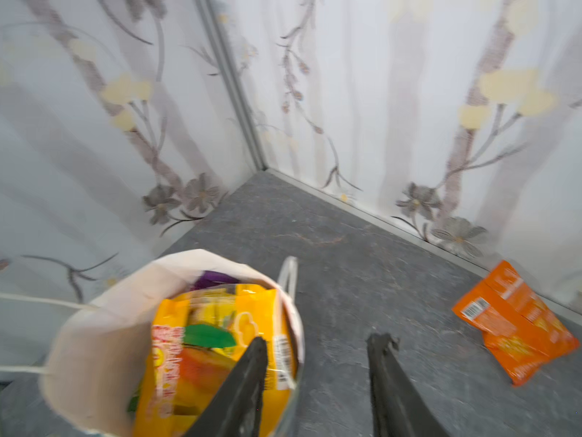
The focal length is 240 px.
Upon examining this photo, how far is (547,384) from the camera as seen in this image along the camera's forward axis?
1.128 ft

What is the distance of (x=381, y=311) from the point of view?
45.9cm

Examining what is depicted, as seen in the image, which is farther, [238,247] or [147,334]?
[238,247]

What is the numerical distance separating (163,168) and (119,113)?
0.132m

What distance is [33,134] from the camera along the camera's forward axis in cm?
44.2

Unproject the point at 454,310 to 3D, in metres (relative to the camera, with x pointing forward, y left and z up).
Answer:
(0.405, -0.283, -0.147)

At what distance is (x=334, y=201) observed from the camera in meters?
0.659

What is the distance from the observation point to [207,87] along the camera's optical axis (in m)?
0.604

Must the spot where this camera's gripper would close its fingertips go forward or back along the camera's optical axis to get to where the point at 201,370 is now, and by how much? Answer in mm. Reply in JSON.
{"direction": "forward", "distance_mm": 155}

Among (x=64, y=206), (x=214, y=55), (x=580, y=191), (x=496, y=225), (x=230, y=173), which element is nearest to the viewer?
(x=580, y=191)

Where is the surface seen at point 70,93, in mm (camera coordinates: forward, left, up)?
(450, 376, 201)

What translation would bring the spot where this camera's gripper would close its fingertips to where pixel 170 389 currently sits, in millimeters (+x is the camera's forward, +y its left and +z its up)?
(147, 120, -100)

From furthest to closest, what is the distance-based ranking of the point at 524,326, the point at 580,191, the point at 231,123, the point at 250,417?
1. the point at 231,123
2. the point at 524,326
3. the point at 580,191
4. the point at 250,417

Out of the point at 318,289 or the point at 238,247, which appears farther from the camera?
the point at 238,247

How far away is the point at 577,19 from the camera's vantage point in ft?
0.736

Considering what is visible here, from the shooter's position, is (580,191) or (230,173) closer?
(580,191)

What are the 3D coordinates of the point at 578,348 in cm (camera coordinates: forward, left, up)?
(35.9, -45.9, -19.4)

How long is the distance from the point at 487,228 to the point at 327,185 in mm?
373

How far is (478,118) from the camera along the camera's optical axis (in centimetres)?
34.0

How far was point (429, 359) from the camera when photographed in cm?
39.7

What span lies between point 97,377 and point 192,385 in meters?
0.110

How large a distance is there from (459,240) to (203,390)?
511 millimetres

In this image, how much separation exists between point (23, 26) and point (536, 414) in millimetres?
908

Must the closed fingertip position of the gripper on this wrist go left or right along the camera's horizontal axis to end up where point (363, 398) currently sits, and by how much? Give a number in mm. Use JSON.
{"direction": "right", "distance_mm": 107}

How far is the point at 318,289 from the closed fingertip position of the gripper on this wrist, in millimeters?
430

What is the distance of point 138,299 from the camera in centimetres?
29.5

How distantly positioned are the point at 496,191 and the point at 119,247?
77.8 centimetres
